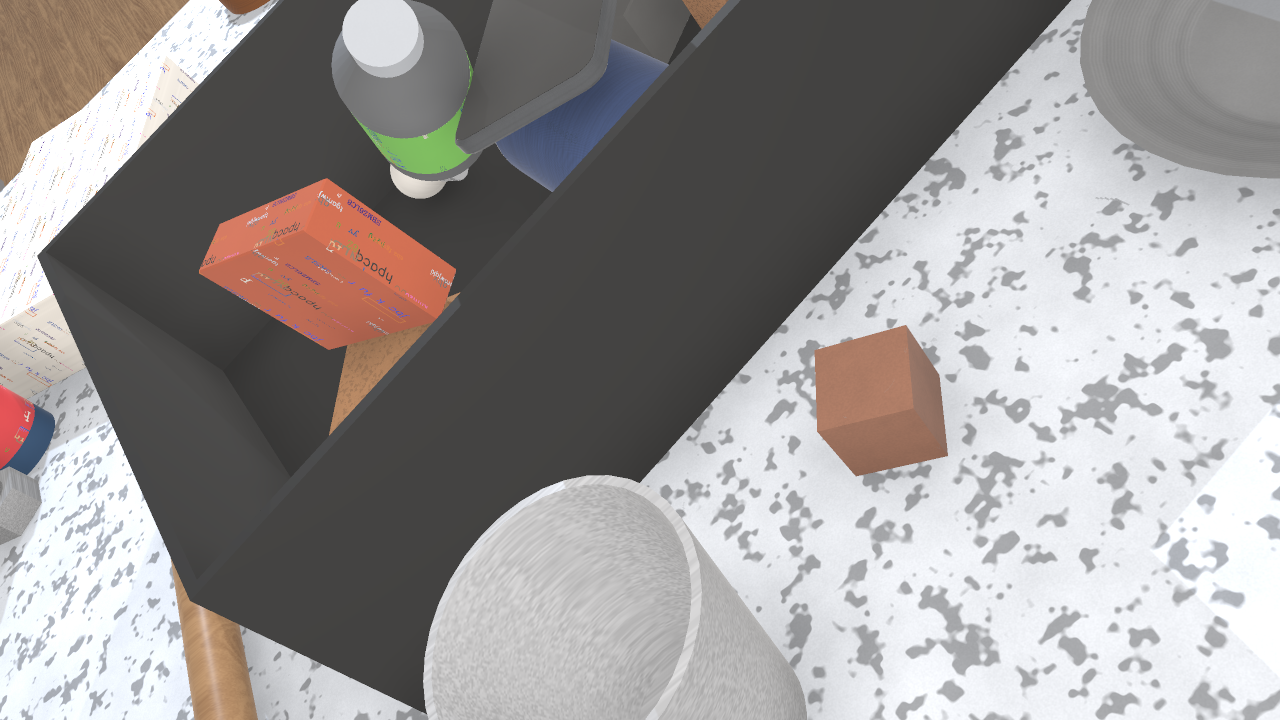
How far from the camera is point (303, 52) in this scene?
61.0cm

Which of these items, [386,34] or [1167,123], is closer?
[1167,123]

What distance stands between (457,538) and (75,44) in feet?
11.839

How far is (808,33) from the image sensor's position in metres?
0.405

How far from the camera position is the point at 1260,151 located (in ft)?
1.229

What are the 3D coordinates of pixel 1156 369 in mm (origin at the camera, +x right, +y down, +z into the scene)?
(164, 3, 369)

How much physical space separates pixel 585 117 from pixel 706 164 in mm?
89

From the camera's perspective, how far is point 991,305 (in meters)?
0.415

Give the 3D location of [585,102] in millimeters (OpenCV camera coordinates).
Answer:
(-22, -106, 479)

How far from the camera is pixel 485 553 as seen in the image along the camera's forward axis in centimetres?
35.0

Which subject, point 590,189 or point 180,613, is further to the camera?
point 180,613

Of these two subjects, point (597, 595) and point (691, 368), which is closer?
point (597, 595)

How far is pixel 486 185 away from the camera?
621 mm

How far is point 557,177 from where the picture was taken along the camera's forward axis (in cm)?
50.0

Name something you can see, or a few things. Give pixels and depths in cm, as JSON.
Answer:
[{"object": "block", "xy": [879, 402], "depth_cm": 37.7}, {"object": "bottle", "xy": [405, 84], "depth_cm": 47.9}]

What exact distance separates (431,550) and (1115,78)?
11.74 inches

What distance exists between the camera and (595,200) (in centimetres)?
38.7

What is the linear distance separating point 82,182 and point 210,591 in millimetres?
509
